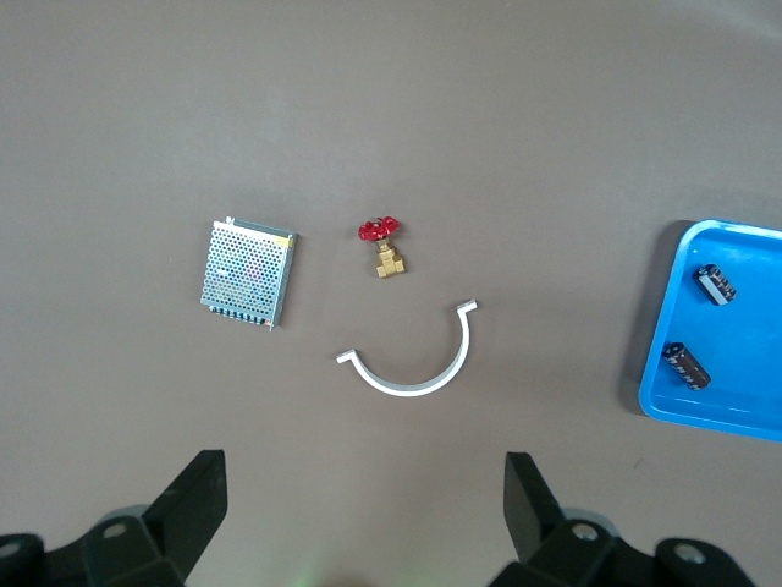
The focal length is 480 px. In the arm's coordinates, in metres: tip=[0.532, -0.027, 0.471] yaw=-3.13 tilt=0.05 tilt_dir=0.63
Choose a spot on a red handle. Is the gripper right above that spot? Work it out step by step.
Red handle: at (379, 229)
Spot straight below the gripper: (403, 302)
Gap right in the image ≈ -0.026 m
Gap up in the image ≈ 0.097 m
Image right, in the arm's axes = (cos(yaw), sin(yaw)) = (cos(-3.13), sin(-3.13)) = (-1.000, -0.012)
Image up, in the arm's axes = (-sin(yaw), cos(yaw)) = (0.012, -1.000)
Move = gap right × image right + gap up × image up = -0.026 × (-1.000, -0.012) + 0.097 × (0.012, -1.000) = (0.027, -0.097) m
Target = tip + move = (0.532, -0.027) + (0.027, -0.097) = (0.559, -0.124) m
Distance to move = √(0.027² + (-0.097)²) = 0.101 m
Lined up (within 0.02 m)? 0.101 ≥ 0.02, so no
